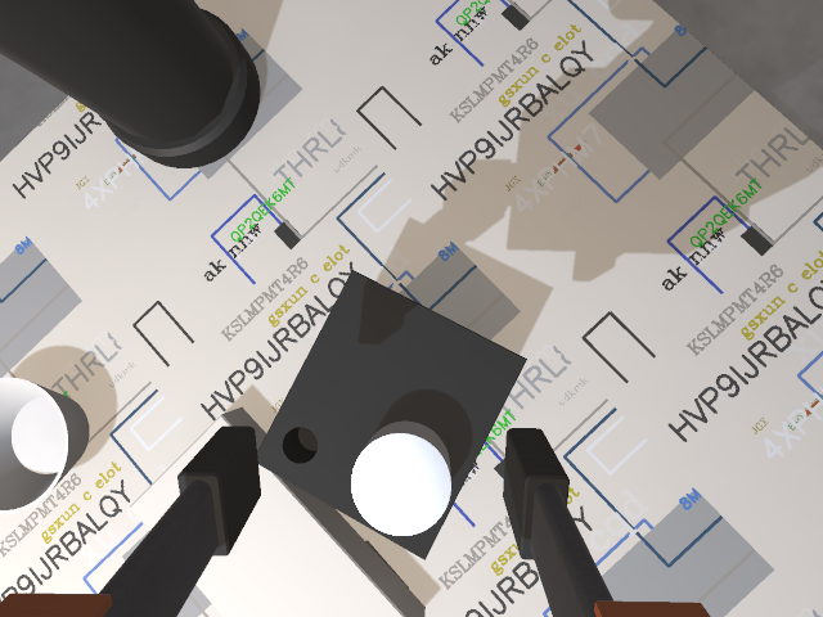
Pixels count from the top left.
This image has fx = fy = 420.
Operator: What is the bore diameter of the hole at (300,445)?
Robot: approx. 1.5cm
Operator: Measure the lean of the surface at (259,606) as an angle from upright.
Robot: approx. 90 degrees
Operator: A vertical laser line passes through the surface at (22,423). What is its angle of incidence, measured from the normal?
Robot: approx. 0 degrees
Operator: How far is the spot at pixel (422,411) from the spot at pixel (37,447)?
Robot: approx. 23.6cm
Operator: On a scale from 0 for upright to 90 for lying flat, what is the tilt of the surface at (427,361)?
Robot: approx. 90 degrees
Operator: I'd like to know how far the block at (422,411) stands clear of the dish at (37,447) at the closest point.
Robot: approx. 11.3cm
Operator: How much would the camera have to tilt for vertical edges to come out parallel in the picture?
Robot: approx. 84 degrees
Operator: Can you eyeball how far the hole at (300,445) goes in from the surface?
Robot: approx. 2.0cm
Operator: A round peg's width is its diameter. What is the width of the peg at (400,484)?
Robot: approx. 3.7cm
